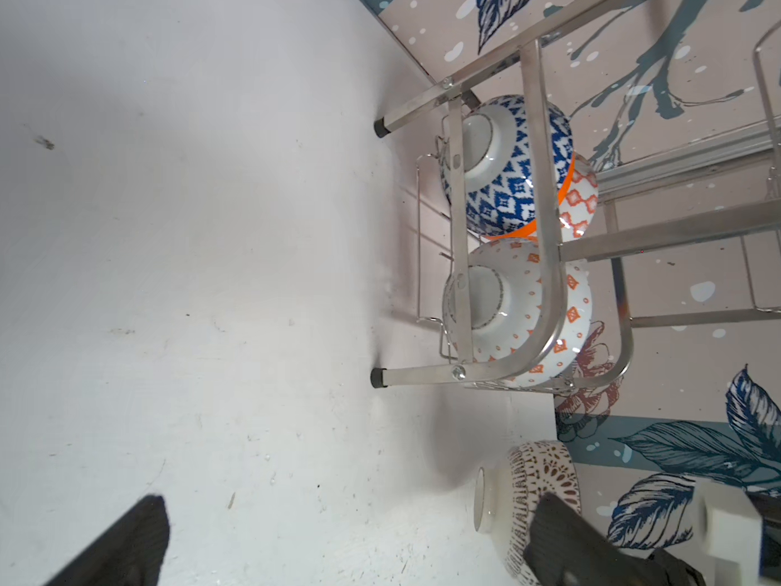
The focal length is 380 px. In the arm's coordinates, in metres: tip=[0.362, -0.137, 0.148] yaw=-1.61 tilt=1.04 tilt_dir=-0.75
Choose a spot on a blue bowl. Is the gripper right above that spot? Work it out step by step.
Blue bowl: at (508, 172)
Where the gripper would land: (133, 459)
Offset right in the image ≈ 0.205 m
Offset up in the image ≈ 0.184 m
Image right, in the arm's axes = (cos(yaw), sin(yaw)) = (cos(-1.61), sin(-1.61)) = (-0.039, -0.999)
Image up, in the arm's axes = (-sin(yaw), cos(yaw)) = (0.999, -0.039)
Move = offset right × image right + offset up × image up = 0.205 × (-0.039, -0.999) + 0.184 × (0.999, -0.039) = (0.176, -0.212) m
New position = tip + move = (0.362, -0.137) + (0.176, -0.212) = (0.538, -0.349) m
Length of the move = √(0.176² + (-0.212)²) = 0.276 m
Lined up (within 0.02 m)? 0.276 ≥ 0.02, so no
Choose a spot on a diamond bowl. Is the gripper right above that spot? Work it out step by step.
Diamond bowl: at (515, 311)
Where the gripper would land: (133, 459)
Offset right in the image ≈ 0.193 m
Offset up in the image ≈ 0.080 m
Image right, in the arm's axes = (cos(yaw), sin(yaw)) = (cos(-1.61), sin(-1.61)) = (-0.039, -0.999)
Image up, in the arm's axes = (-sin(yaw), cos(yaw)) = (0.999, -0.039)
Move = offset right × image right + offset up × image up = 0.193 × (-0.039, -0.999) + 0.080 × (0.999, -0.039) = (0.072, -0.196) m
New position = tip + move = (0.362, -0.137) + (0.072, -0.196) = (0.434, -0.333) m
Length of the move = √(0.072² + (-0.196)²) = 0.209 m
Lined up (within 0.02 m)? 0.209 ≥ 0.02, so no
